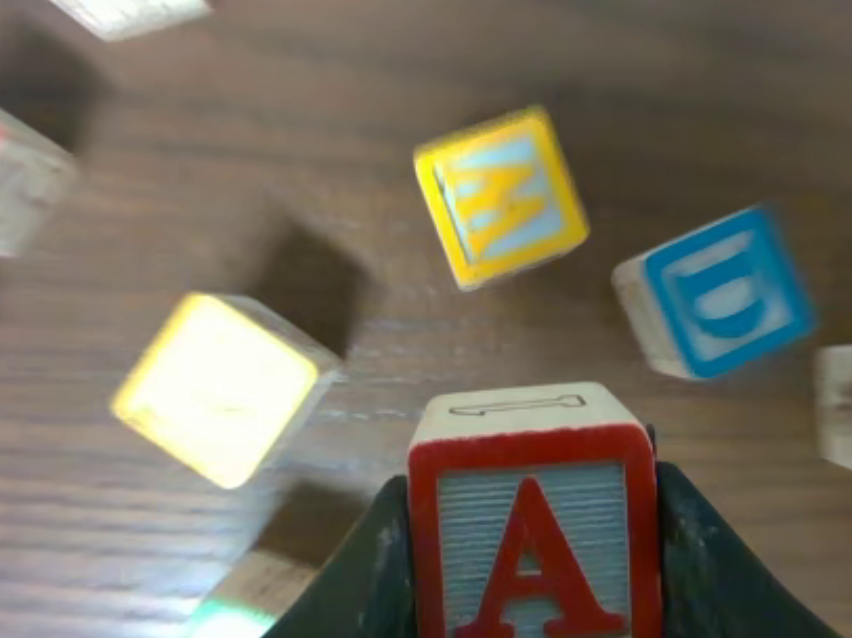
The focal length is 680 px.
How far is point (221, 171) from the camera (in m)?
0.174
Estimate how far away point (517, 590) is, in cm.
8.2
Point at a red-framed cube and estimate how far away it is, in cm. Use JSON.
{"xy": [534, 475], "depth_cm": 8.3}
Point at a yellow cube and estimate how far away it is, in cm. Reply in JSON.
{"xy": [496, 183], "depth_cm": 14.7}
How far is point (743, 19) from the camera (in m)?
0.187
